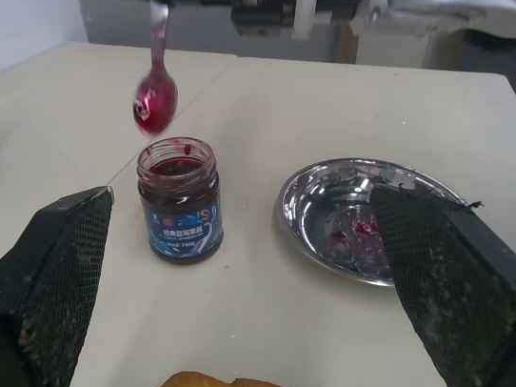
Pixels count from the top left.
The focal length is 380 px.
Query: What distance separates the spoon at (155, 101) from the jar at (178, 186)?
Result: The distance of the spoon at (155, 101) from the jar at (178, 186) is about 61 millimetres.
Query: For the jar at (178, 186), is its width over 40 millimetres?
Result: Yes.
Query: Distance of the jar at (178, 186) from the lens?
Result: The jar at (178, 186) appears at a camera distance of 243 millimetres.
